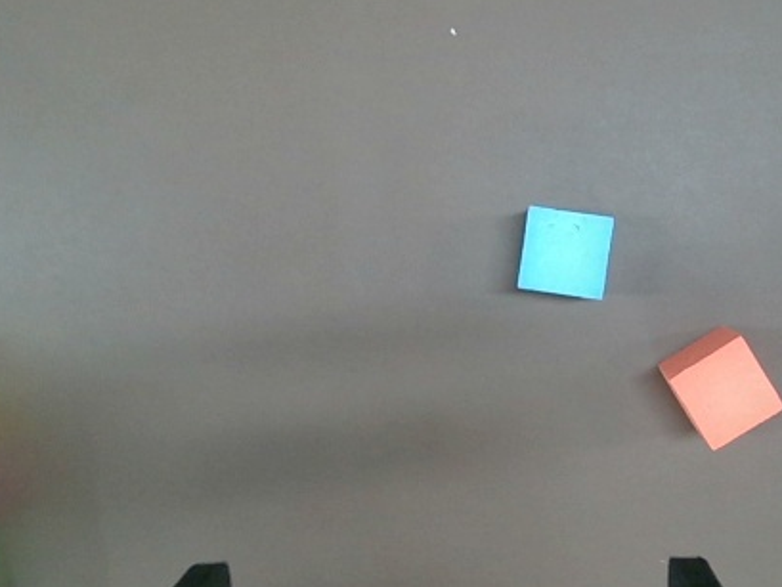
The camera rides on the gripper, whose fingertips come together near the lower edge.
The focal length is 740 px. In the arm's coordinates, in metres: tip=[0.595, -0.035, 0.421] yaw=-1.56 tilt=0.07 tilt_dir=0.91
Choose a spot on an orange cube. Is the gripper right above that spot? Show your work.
Orange cube: at (717, 381)
Where the gripper would land: (511, 339)
Offset right in the picture ≈ 0.149 m
Offset up in the picture ≈ -0.024 m
Picture right, in the arm's axes = (cos(yaw), sin(yaw)) = (cos(-1.56), sin(-1.56)) = (0.011, -1.000)
Picture up, in the arm's axes = (-sin(yaw), cos(yaw)) = (1.000, 0.011)
Move = offset right × picture right + offset up × picture up = 0.149 × (0.011, -1.000) + (-0.024) × (1.000, 0.011) = (-0.022, -0.149) m
Target = tip + move = (0.595, -0.035) + (-0.022, -0.149) = (0.573, -0.184) m
Length of the move = √((-0.022)² + (-0.149)²) = 0.151 m
Lined up (within 0.02 m)? 0.151 ≥ 0.02, so no
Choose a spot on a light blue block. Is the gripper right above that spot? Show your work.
Light blue block: at (564, 253)
Where the gripper would land: (511, 339)
Offset right in the picture ≈ 0.040 m
Offset up in the picture ≈ 0.069 m
Picture right, in the arm's axes = (cos(yaw), sin(yaw)) = (cos(-1.56), sin(-1.56)) = (0.011, -1.000)
Picture up, in the arm's axes = (-sin(yaw), cos(yaw)) = (1.000, 0.011)
Move = offset right × picture right + offset up × picture up = 0.040 × (0.011, -1.000) + 0.069 × (1.000, 0.011) = (0.069, -0.039) m
Target = tip + move = (0.595, -0.035) + (0.069, -0.039) = (0.664, -0.074) m
Length of the move = √(0.069² + (-0.039)²) = 0.079 m
Lined up (within 0.02 m)? 0.079 ≥ 0.02, so no
